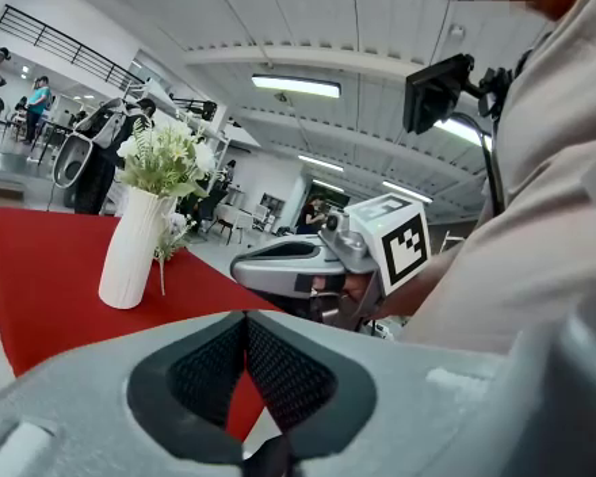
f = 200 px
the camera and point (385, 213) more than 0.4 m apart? Nope
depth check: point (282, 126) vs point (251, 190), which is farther point (251, 190)
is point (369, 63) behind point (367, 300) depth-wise Yep
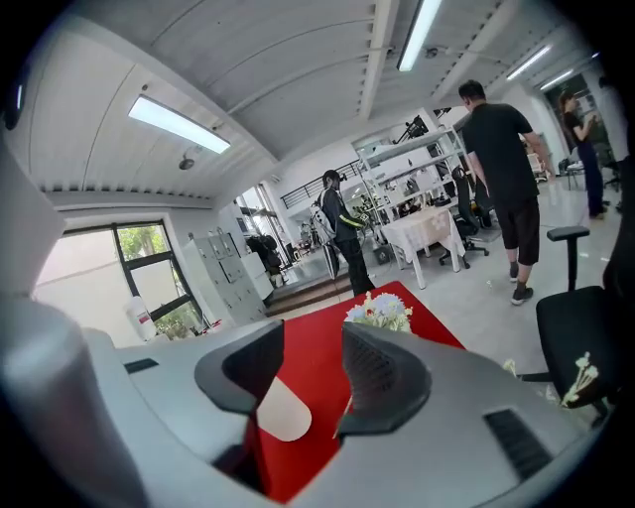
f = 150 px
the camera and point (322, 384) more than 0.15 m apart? Yep
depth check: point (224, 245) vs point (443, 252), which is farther point (224, 245)
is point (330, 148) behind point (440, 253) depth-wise Yep
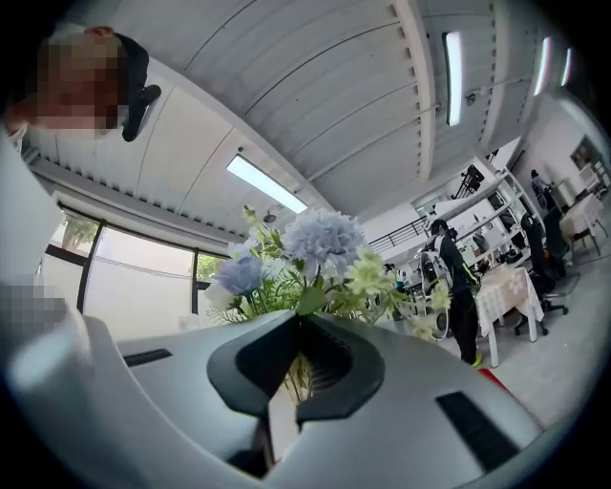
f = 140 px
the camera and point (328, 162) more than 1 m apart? Yep
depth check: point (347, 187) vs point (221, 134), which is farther point (347, 187)
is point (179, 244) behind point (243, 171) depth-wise Yep
